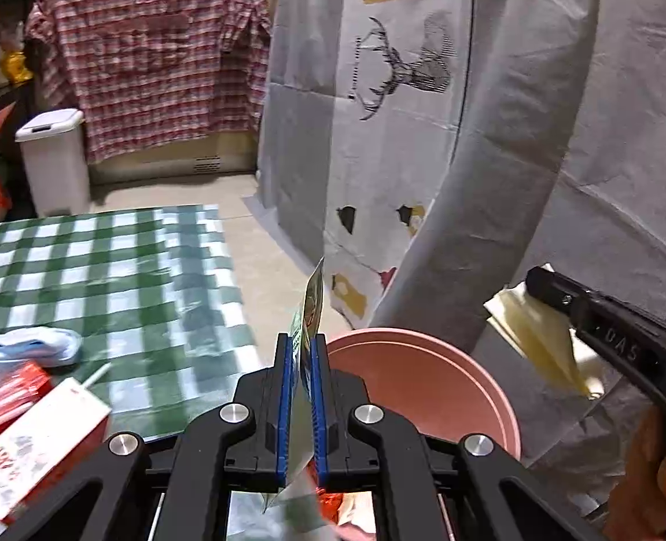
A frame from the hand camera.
> What's the distance between the spot at pixel 363,172 and the spot at pixel 461,334?
Options: 715 millimeters | 333 millimeters | 73 millimeters | 156 millimeters
333 millimeters
> Which one is closer to the lens, the red-and-white carton at pixel 35,451 or the green-checked counter at pixel 81,272, in this image?
Options: the green-checked counter | the red-and-white carton
the red-and-white carton
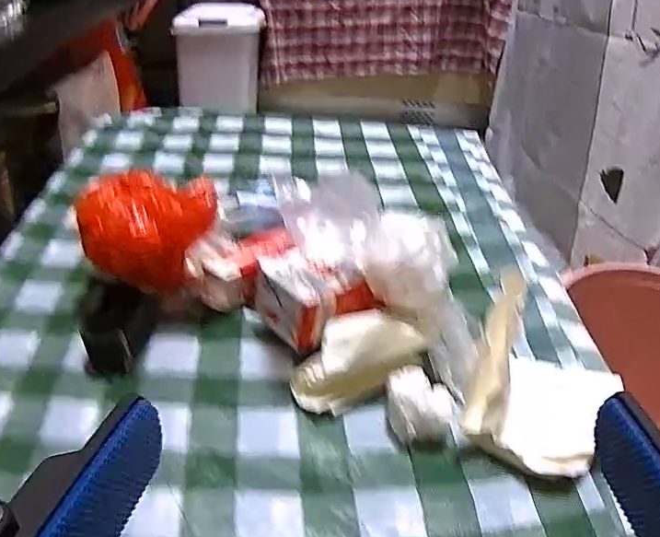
> What's the distance between the crumpled tissue at pixel 415,413 and the white lidded bin at pixel 216,54?
Options: 1625 millimeters | 1057 millimeters | 2500 millimeters
1057 millimeters
> Which one is closer to the lens, the white lidded bin at pixel 216,54 or the crumpled tissue at pixel 415,413, in this image?
Options: the white lidded bin | the crumpled tissue
the crumpled tissue
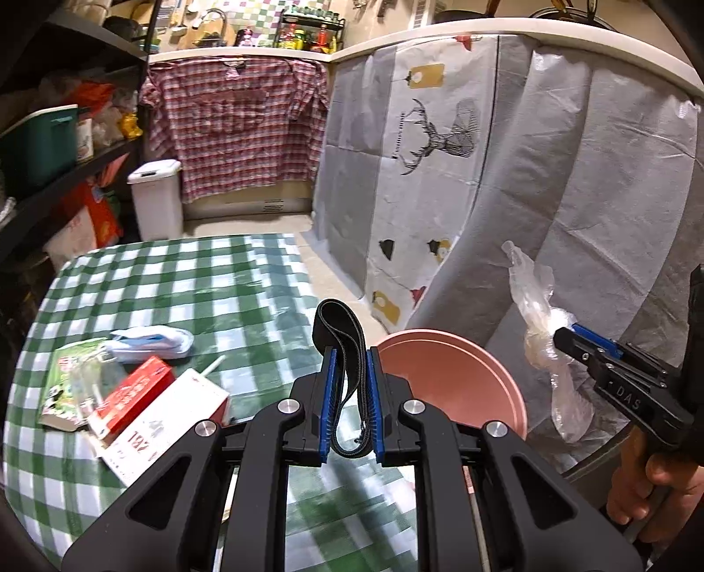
> What's the distance between the spot at pixel 203,368 and the worktop at pixel 184,282?
Options: 325 millimeters | 161 millimeters
161 millimeters
> Which one is closer to the lens, the black strap at pixel 342,348 or the worktop at pixel 184,282, in this image?
Options: the black strap | the worktop
the black strap
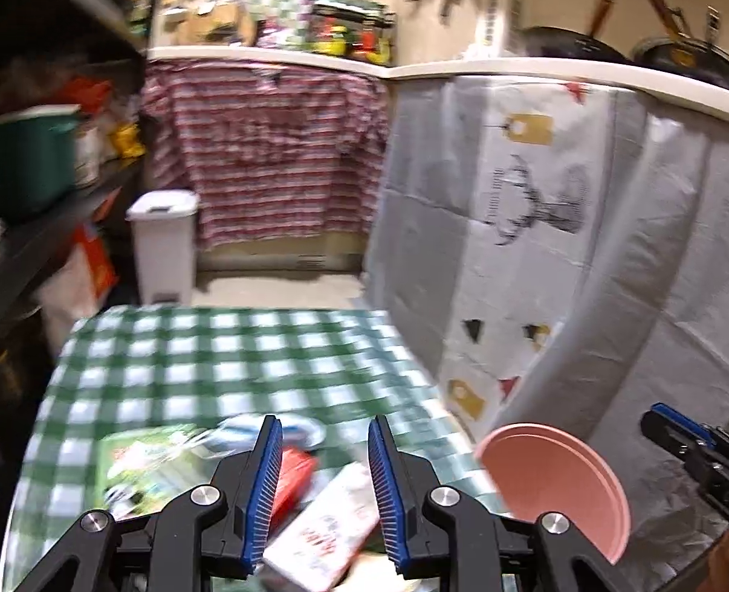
> What's the distance between the green checked table at pixel 216,363 and the green packet at pixel 146,457?
Options: 345 millimeters | 719 millimeters | 166 millimeters
166 millimeters
> Which one is closer to the lens, the spot at pixel 130,71 or the pink bin at pixel 555,488, in this image?
Options: the pink bin at pixel 555,488 | the spot at pixel 130,71
the pink bin at pixel 555,488
